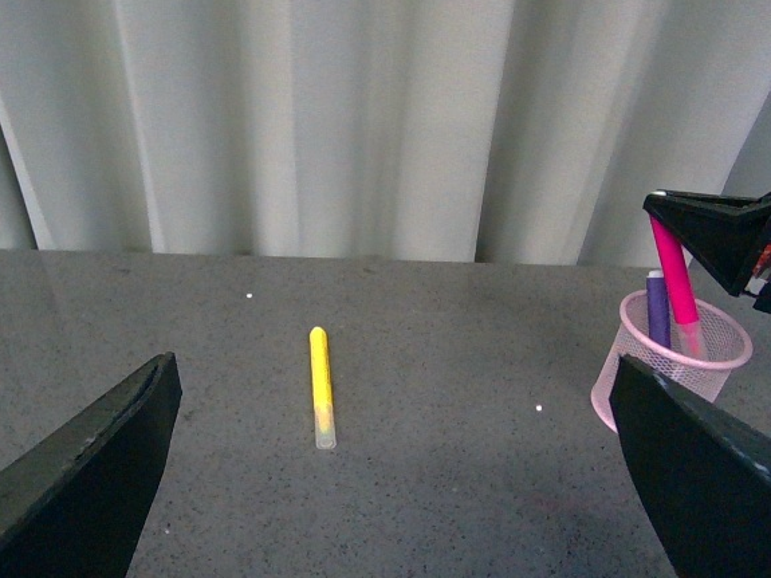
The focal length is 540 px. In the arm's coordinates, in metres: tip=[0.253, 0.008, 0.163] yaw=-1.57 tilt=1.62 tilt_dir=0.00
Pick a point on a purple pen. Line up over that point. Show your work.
Purple pen: pixel (660, 311)
Going straight down, the gripper lands: below the image
Error right in the image ≈ 0.244 m
Error up in the image ≈ 0.267 m
Image right, in the arm's axes = (cos(yaw), sin(yaw)) = (cos(-1.57), sin(-1.57)) = (0.001, -1.000)
Image up, in the arm's axes = (-sin(yaw), cos(yaw)) = (1.000, 0.001)
Move = error right × image right + error up × image up = 0.244 × (0.001, -1.000) + 0.267 × (1.000, 0.001) = (0.267, -0.244) m
Goal = tip + move = (0.253, 0.008) + (0.267, -0.244) = (0.520, -0.236) m
Distance to move = √(0.267² + (-0.244)²) = 0.362 m
Lined up before the move (within 0.02 m)? 0.362 ≥ 0.02, so no
